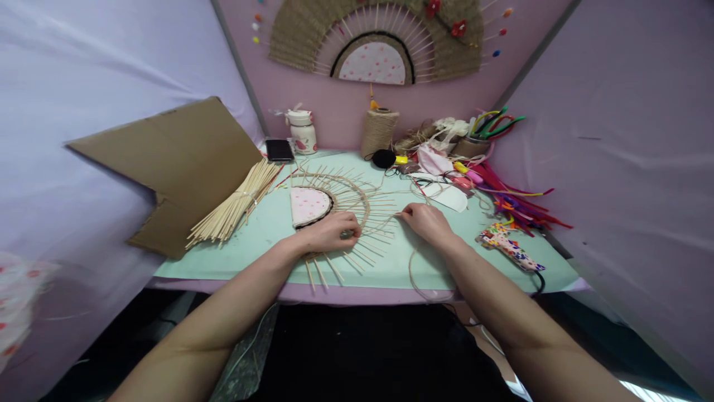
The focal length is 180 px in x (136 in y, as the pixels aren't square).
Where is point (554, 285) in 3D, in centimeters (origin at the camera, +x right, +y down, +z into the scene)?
(41.8, 22.8, 35.7)

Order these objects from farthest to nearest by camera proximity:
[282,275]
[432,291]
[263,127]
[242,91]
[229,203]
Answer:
[263,127] → [242,91] → [229,203] → [432,291] → [282,275]

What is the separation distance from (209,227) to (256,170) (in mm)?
232

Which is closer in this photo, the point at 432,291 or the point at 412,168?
the point at 432,291

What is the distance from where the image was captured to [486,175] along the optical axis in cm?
50.8

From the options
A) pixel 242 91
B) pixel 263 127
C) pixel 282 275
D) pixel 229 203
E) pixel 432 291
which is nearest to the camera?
pixel 282 275

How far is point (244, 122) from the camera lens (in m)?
0.530

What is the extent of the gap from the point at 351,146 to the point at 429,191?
0.366m

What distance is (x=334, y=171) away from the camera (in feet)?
1.821

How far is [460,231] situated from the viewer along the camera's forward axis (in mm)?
410

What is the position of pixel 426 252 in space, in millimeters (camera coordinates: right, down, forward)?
(154, 135, 344)

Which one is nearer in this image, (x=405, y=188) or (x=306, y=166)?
(x=405, y=188)

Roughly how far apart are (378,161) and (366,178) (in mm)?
360

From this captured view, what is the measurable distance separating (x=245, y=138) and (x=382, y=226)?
1.551ft

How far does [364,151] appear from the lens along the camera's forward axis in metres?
0.615

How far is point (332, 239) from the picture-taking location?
30.6 centimetres

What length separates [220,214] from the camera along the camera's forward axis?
36.4cm

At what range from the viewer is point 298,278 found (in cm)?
31.4

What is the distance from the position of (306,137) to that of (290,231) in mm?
431

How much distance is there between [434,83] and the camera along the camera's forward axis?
1.677ft

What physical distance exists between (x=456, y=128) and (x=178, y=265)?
0.821 metres

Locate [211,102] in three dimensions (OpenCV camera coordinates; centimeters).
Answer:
(-29.4, -27.9, 37.7)

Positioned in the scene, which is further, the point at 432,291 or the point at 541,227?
the point at 541,227
